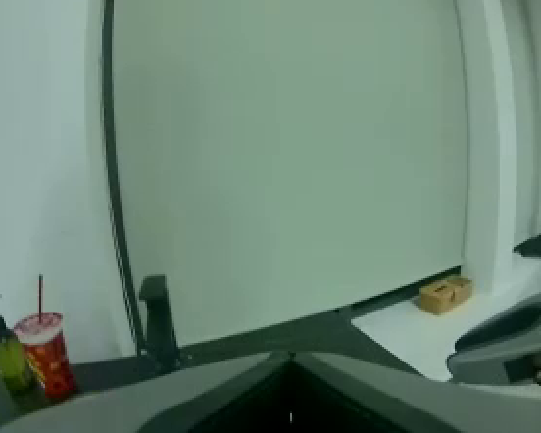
| closer: pixel (65, 294) or pixel (498, 151) | pixel (65, 294) |
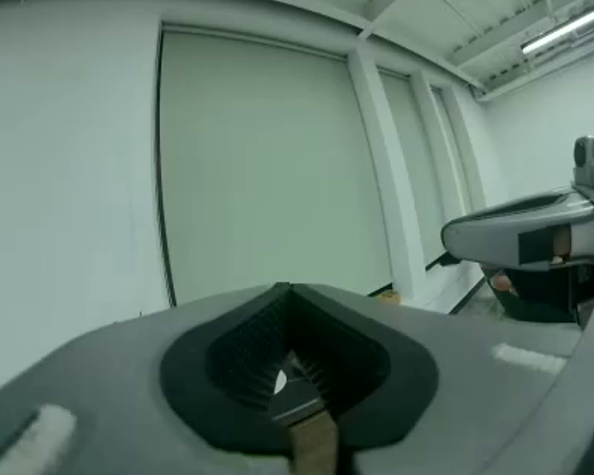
| closer: pixel (472, 82) or pixel (272, 12) | pixel (272, 12) |
